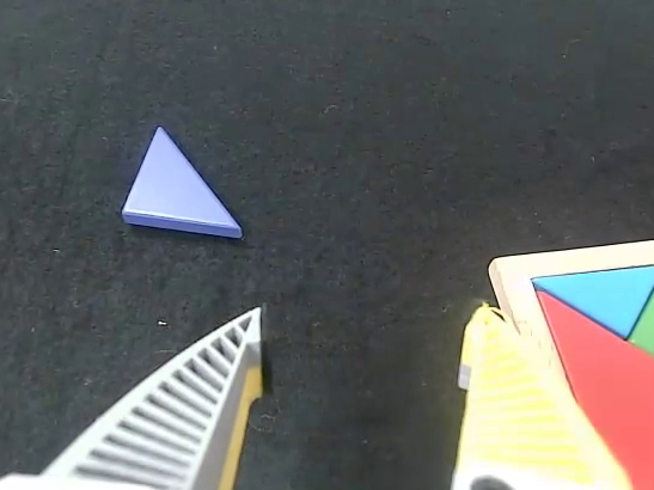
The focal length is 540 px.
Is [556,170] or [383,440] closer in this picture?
[383,440]

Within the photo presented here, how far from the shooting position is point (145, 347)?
182 millimetres

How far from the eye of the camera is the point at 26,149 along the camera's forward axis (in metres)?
0.229

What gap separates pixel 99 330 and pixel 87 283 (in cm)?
2.0

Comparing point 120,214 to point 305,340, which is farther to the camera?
point 120,214

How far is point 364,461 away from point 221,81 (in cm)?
17.6

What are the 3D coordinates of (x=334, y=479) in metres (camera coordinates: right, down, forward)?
(0.002, 0.069, 0.161)

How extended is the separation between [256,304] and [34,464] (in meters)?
0.083

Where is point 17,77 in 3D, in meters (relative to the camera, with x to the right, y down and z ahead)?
(-0.148, -0.080, 0.253)

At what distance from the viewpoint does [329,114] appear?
238mm

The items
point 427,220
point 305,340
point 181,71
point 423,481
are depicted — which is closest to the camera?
point 423,481

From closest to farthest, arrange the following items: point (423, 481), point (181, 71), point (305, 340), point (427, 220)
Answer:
point (423, 481)
point (305, 340)
point (427, 220)
point (181, 71)

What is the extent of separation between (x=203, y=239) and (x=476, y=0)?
18.9cm

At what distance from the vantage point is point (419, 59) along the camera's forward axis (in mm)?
256

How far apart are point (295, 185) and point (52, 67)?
141 mm

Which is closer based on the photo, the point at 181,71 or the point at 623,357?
the point at 623,357

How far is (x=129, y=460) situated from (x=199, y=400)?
0.017 m

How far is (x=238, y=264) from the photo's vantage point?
0.198 meters

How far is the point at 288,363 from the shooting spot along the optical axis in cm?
17.9

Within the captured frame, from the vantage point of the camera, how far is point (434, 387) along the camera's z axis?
174mm

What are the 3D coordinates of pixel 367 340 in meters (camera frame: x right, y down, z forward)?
(0.014, 0.032, 0.183)

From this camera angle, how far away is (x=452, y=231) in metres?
0.205

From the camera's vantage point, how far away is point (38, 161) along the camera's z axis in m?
0.225
